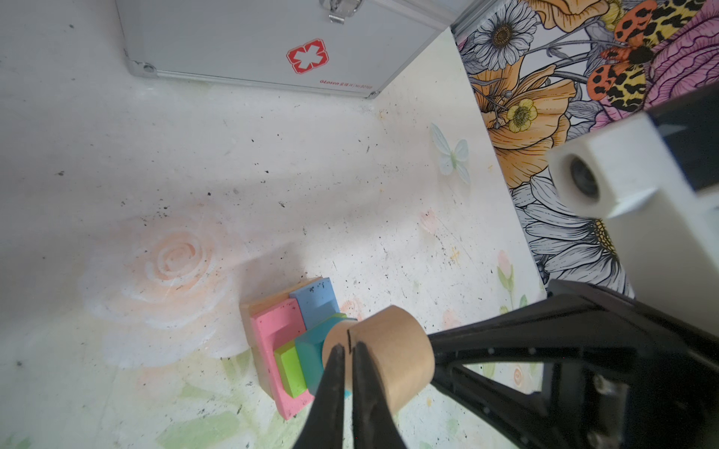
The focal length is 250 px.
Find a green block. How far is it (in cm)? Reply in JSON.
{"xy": [285, 353], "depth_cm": 14.7}
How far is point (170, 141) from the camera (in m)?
0.19
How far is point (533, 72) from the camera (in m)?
0.52
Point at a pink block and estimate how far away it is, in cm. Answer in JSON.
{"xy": [278, 323], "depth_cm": 16.1}
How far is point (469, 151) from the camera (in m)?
0.46
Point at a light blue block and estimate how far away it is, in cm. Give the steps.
Position in the image: (315, 298)
Endpoints: (300, 310), (334, 294)
Span in the image = √((334 − 300)² + (310 − 294)²) = 38 px
Actual span ≈ 2.6 cm
Distance from the camera = focal length × actual span / span in the image = 250 × 2.6 / 38 = 17.1 cm
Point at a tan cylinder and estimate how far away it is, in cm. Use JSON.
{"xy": [393, 335], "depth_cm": 10.2}
